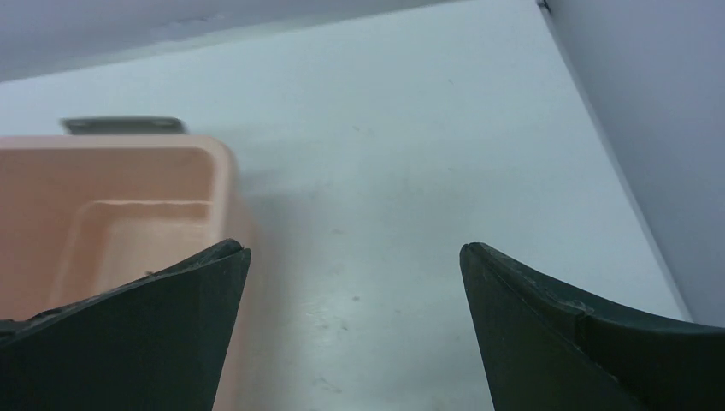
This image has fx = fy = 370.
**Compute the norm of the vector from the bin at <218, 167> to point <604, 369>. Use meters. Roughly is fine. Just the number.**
0.26

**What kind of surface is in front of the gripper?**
A pale, flat surface with small specks

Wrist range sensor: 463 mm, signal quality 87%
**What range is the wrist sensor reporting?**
463 mm

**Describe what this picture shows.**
Two dark gripper fingers reach over a pale, slightly marked surface, with a pinkish-beige open container on the left and a dark object partly visible behind it.

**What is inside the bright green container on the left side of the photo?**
The container on the left isn't bright green; it is a pinkish-beige colour.

